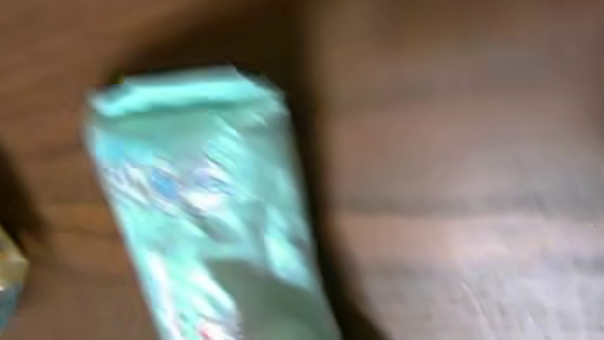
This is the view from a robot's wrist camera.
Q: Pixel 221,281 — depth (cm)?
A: 14.5 cm
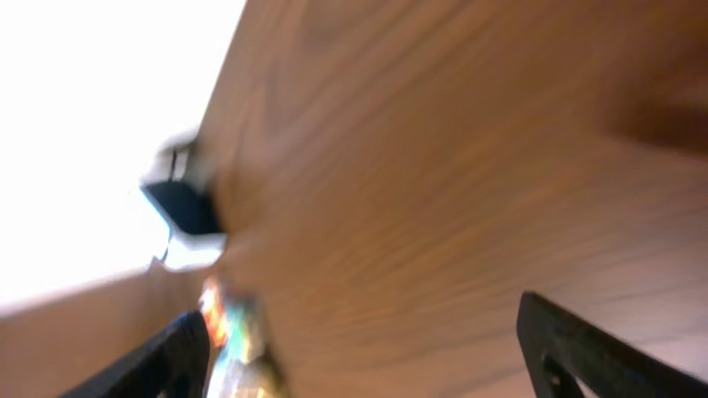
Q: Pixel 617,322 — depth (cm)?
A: 13.3 cm
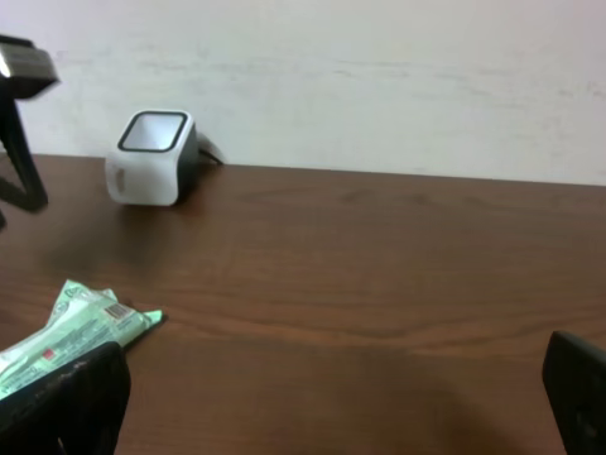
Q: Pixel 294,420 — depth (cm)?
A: 26.2 cm
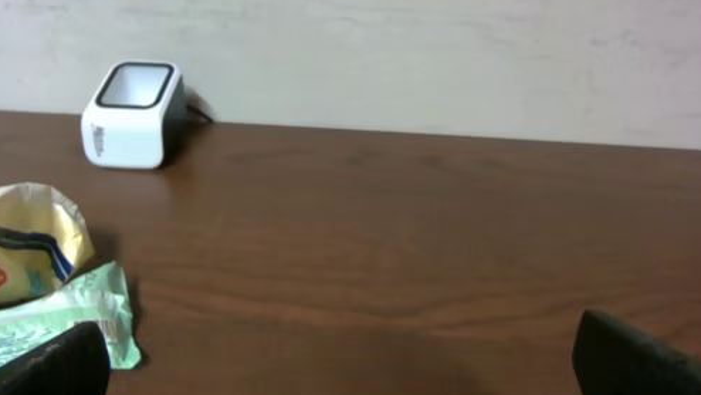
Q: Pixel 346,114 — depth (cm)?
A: 59.5 cm
